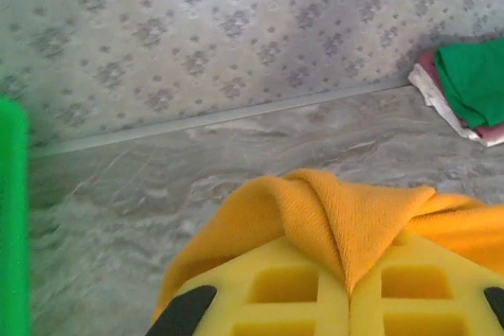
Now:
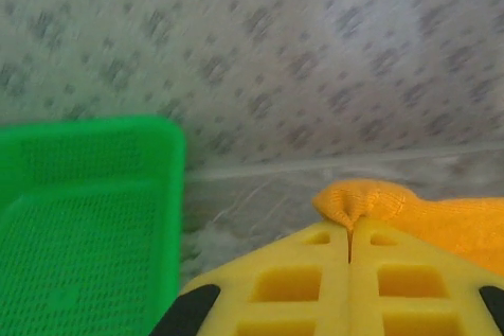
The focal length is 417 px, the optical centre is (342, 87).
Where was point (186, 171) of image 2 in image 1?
[34, 147]
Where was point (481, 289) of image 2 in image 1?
on the gripper
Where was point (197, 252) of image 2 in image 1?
[55, 226]
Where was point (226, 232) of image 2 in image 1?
[86, 202]
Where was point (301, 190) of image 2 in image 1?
[165, 152]
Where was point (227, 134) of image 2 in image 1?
[79, 105]
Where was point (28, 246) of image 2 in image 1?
out of view
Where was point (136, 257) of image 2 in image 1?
out of view
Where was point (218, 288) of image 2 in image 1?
on the gripper
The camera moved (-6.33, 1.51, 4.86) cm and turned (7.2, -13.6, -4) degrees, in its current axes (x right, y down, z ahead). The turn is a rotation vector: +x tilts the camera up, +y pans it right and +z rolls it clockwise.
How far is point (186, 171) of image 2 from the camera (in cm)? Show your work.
Same point in image 1: (34, 147)
Lens distortion: too large to triangulate
Depth ≈ 60.9 cm
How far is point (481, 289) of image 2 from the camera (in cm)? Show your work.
Same point in image 1: it moves with the camera, so can't triangulate
Depth ≈ 6.2 cm
